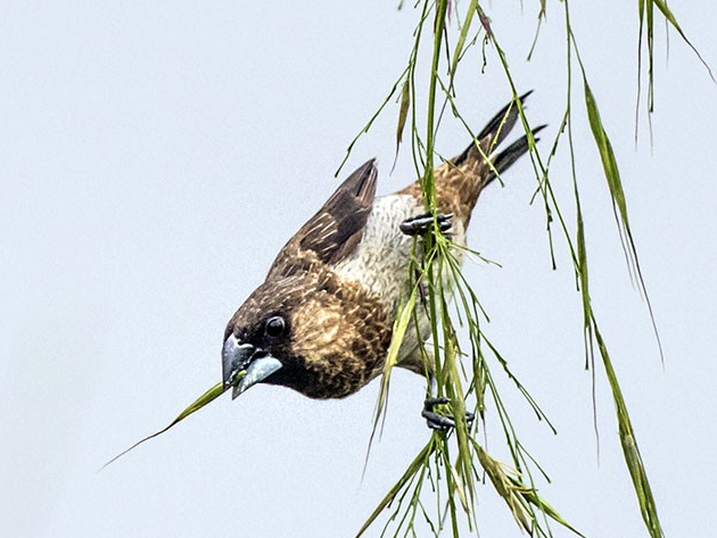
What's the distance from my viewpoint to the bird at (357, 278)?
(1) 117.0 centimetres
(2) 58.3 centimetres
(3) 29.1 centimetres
(2)
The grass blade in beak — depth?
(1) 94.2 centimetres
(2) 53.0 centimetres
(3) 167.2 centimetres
(2)
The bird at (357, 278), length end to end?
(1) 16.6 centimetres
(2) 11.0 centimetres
(2)
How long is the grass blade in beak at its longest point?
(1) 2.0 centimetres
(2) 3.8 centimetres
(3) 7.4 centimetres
(2)
